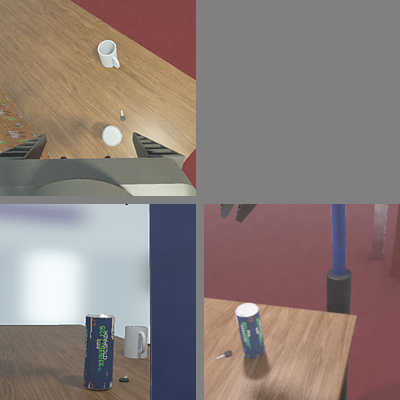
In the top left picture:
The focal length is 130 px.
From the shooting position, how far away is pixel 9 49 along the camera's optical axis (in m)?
0.680

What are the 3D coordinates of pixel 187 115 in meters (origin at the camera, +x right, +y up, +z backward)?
(0.301, -0.059, -0.447)

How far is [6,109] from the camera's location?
43.46 inches

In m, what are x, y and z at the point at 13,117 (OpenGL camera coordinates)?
(-0.709, -0.162, -1.086)

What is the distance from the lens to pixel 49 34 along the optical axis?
2.153 feet

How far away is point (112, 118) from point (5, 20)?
2.694ft

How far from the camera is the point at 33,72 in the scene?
614 millimetres

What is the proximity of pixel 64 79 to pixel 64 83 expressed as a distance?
1.9 cm

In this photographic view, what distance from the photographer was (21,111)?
1.875ft

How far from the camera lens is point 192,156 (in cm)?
105.9

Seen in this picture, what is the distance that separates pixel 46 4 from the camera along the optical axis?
0.717 m

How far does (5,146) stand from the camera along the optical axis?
2.512 ft

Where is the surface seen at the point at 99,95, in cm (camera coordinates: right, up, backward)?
(0.4, 0.9, -52.4)

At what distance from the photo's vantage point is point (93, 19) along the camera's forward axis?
629 mm
